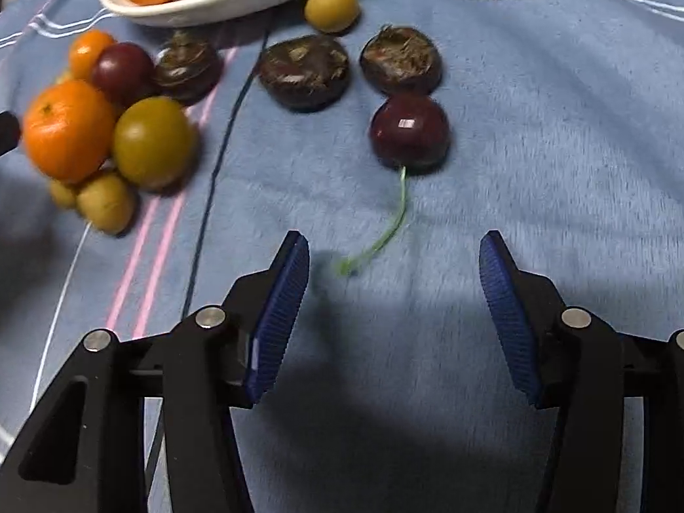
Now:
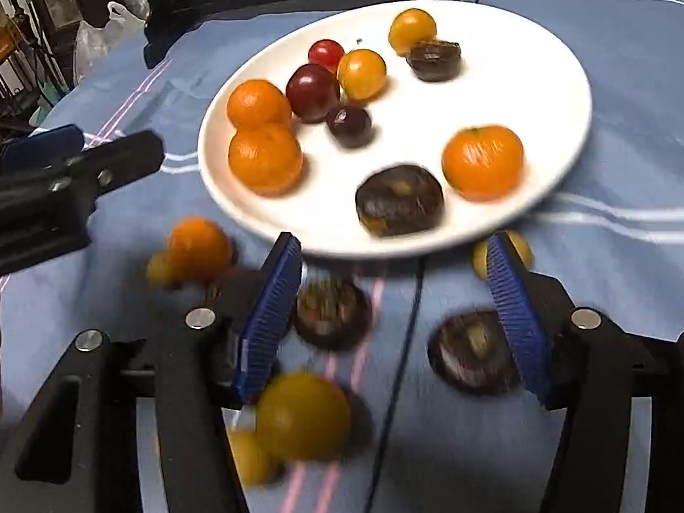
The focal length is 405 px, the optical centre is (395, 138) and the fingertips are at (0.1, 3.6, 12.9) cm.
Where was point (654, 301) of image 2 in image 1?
[475, 29]
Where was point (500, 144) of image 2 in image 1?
out of view
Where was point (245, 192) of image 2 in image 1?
[135, 7]
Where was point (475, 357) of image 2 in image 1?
[293, 62]
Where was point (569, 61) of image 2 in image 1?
out of view
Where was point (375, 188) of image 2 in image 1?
out of view
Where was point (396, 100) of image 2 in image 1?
out of view
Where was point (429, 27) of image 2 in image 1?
out of view
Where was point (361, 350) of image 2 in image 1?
[210, 95]
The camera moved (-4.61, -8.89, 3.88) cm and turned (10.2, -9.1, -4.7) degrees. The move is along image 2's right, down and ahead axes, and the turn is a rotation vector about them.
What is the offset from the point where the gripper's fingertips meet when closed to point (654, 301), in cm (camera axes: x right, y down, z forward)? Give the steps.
Same point in image 1: (475, 29)
Lens distortion: too large to triangulate
Estimated depth: about 15.0 cm
Right of the camera: about 12.2 cm
Down from the camera: about 7.7 cm
Offset = (right, down, depth) - fingertips = (12.2, 7.7, 15.0) - (0.1, 3.6, 12.9) = (12.1, 4.1, 2.1) cm
Between the fingers? no
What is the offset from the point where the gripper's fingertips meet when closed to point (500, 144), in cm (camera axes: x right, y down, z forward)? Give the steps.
Same point in image 1: out of view, so can't triangulate
Estimated depth: about 19.3 cm
Right of the camera: about 5.2 cm
Down from the camera: about 0.3 cm
Offset = (right, down, depth) - fingertips = (5.2, 0.3, 19.3) - (0.1, 3.6, 12.9) = (5.1, -3.3, 6.4) cm
Between the fingers? no
